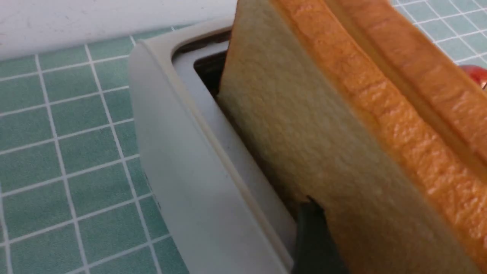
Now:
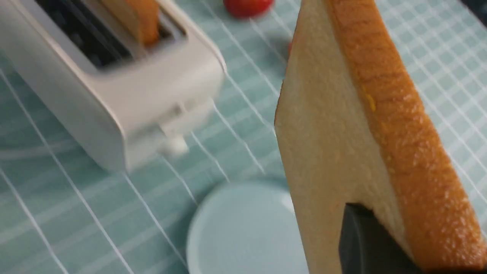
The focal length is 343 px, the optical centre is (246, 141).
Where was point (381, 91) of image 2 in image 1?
moved
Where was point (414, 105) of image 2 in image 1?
moved
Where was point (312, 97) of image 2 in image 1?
moved
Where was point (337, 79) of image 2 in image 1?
moved
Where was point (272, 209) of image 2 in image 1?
out of view
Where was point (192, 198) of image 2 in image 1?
out of view
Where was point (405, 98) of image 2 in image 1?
moved
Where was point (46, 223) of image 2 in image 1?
out of view
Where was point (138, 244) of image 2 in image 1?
out of view
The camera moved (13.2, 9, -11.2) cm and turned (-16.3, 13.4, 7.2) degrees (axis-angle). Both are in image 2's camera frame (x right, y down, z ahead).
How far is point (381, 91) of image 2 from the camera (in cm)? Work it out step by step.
Same point in image 1: it moved, so can't triangulate
Estimated depth ~ 9.8 cm
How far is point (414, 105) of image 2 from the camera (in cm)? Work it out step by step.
Same point in image 1: it moved, so can't triangulate
Estimated depth ~ 9.6 cm
